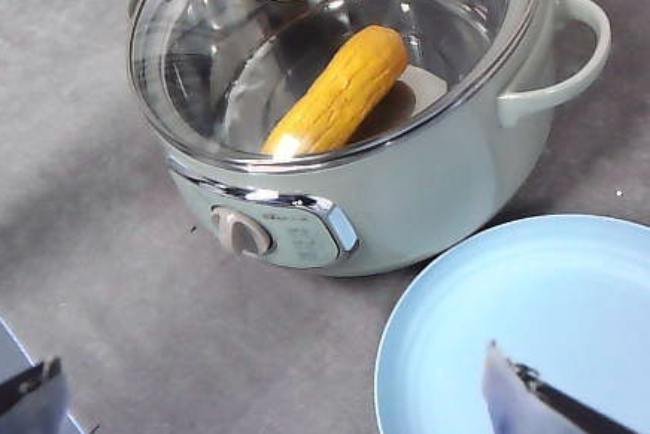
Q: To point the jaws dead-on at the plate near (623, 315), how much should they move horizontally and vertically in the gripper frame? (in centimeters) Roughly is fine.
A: 19 cm right, 10 cm down
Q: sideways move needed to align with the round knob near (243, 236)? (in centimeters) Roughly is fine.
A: 2 cm left
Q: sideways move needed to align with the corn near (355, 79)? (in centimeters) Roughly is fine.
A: 5 cm right
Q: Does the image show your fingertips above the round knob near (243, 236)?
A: Nope
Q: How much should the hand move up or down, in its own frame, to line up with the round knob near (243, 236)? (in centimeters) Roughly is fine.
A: 6 cm down
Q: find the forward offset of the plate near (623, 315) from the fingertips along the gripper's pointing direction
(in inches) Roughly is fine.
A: ~8 in
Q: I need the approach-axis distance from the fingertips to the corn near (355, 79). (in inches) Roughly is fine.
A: ~12 in
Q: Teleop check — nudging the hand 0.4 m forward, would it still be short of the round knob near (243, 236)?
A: Nope
